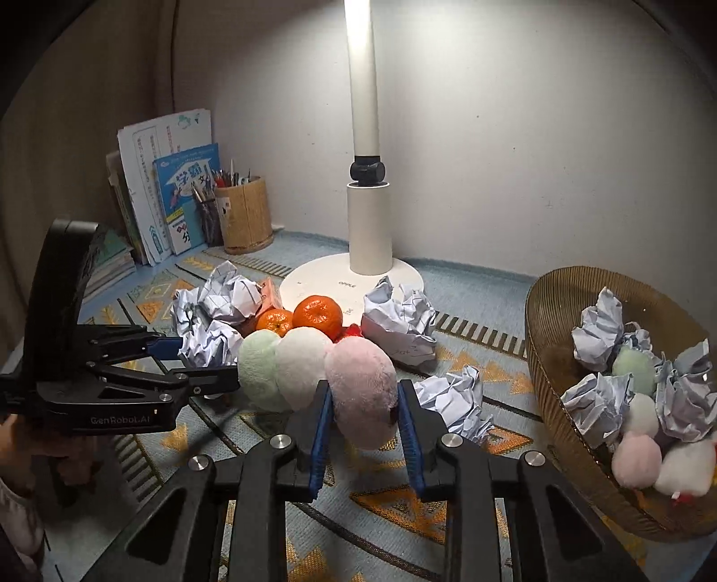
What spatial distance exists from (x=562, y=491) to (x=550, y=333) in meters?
0.18

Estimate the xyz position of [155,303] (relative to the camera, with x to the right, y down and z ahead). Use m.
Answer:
(-0.295, -0.018, 0.314)

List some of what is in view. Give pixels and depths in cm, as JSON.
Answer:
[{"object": "woven basket", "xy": [551, 323], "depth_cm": 19.4}, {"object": "three-ball plush skewer", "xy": [314, 372], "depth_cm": 13.5}, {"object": "tall lamp post", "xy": [365, 134], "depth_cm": 22.6}]

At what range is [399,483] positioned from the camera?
13.7 centimetres

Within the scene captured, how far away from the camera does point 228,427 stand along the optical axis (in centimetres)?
16.7

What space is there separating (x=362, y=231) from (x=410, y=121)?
145 mm

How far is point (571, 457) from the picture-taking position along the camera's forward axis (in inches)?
3.35

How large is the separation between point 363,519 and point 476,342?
17.5 centimetres

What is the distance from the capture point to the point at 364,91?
197 millimetres

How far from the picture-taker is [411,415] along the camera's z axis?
94mm

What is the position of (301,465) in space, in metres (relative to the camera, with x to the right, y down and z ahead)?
(-0.017, 0.043, 0.070)

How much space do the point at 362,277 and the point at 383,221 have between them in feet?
0.22

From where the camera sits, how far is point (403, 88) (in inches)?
9.09

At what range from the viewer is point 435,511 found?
0.392ft

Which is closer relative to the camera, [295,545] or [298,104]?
[295,545]

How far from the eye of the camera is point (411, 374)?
206 mm

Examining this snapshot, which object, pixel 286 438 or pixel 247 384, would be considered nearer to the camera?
pixel 286 438

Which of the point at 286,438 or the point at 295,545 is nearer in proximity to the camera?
the point at 286,438
